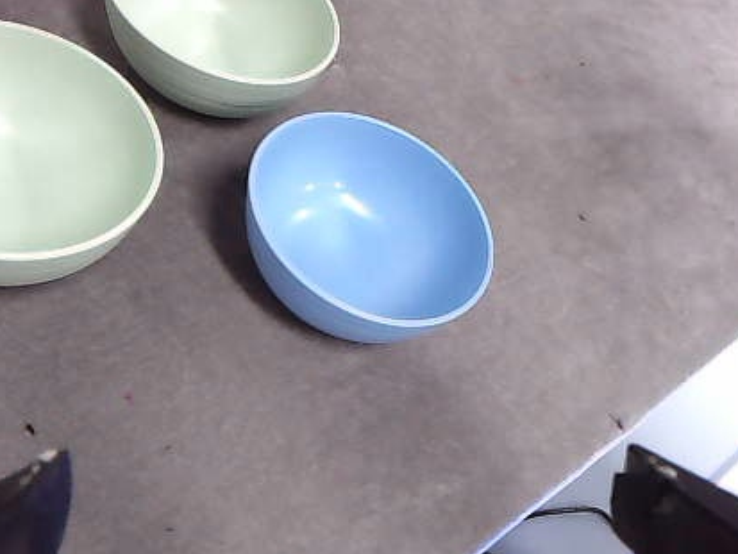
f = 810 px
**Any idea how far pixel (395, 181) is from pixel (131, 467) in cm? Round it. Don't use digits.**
twenty-three centimetres

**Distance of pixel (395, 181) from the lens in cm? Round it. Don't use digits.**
forty-eight centimetres

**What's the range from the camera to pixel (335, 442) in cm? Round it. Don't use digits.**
thirty-nine centimetres

